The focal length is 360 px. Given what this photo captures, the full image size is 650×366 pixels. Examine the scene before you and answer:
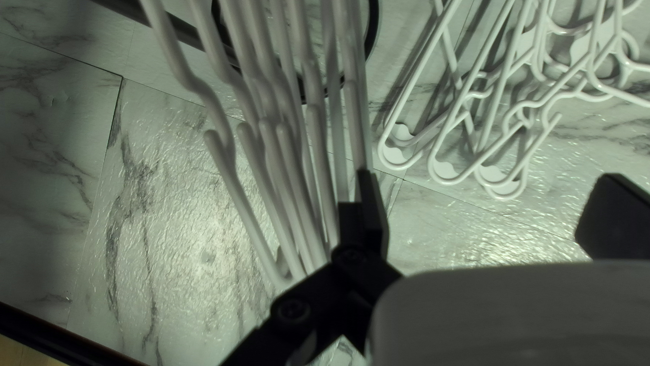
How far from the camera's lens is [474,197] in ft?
1.153

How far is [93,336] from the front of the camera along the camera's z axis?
441 millimetres

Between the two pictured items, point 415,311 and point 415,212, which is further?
point 415,212

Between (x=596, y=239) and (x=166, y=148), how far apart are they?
0.374 meters

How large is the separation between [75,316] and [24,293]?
7.0cm

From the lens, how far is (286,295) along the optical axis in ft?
0.327

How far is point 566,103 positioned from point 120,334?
20.64 inches

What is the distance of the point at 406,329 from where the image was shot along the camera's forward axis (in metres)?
0.072

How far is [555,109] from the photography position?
32.9 centimetres

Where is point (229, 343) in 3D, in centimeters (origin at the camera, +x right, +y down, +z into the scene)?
(-10.8, 16.8, 41.6)

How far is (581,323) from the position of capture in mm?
70

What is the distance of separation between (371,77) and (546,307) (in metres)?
0.305

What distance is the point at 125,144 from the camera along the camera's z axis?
1.302ft

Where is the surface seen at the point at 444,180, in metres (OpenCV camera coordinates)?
(0.103, -0.011, 0.323)

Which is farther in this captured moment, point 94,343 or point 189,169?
point 94,343

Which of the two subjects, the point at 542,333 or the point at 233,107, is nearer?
the point at 542,333

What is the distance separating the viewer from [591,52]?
304mm
